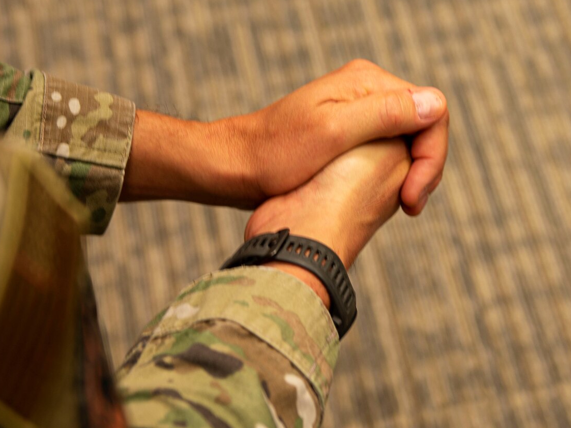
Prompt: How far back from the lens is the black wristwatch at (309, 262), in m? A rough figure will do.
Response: 0.59 m

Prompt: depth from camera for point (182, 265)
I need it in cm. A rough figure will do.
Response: 86 cm

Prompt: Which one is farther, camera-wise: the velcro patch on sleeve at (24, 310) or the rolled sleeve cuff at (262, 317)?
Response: the rolled sleeve cuff

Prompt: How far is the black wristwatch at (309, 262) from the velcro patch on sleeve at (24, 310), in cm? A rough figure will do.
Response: 27 cm

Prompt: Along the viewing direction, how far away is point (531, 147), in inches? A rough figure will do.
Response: 35 in

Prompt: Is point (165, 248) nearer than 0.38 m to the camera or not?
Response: no

